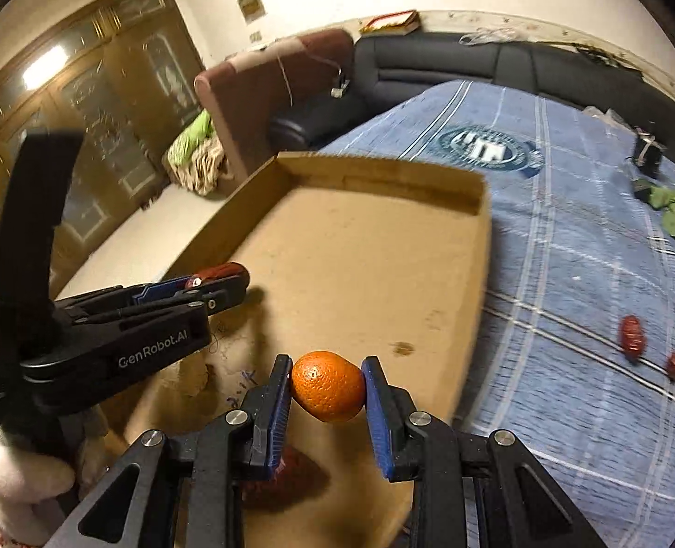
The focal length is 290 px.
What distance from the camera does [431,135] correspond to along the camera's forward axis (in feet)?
1.09

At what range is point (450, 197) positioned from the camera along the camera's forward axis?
0.724 ft

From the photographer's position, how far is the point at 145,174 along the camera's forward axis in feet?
8.24

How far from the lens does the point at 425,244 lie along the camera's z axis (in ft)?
0.68

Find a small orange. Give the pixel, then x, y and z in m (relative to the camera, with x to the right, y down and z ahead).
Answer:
(327, 385), at (-0.003, 0.042, 0.103)

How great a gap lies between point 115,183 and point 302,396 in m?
3.35

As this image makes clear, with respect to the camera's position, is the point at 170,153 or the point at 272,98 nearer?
the point at 272,98

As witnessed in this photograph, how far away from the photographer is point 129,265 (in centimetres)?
181.6

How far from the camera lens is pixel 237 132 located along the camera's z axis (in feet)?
4.10

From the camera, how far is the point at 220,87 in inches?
41.39

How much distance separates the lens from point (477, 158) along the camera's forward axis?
0.925ft

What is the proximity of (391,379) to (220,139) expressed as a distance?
156.7cm

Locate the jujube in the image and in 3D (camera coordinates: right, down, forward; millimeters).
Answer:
(218, 272), at (-80, -2, 180)

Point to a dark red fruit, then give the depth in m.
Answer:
(292, 477), 0.122 m

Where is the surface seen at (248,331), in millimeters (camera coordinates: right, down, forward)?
(-61, 40, 187)

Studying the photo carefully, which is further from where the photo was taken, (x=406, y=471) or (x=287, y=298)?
(x=287, y=298)

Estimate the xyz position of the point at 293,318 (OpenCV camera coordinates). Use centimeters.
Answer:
(-2.9, 3.0, 18.7)

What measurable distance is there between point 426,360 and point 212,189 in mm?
2031

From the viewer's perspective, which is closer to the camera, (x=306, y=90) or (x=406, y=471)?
(x=406, y=471)

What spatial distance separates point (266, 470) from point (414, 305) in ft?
0.45
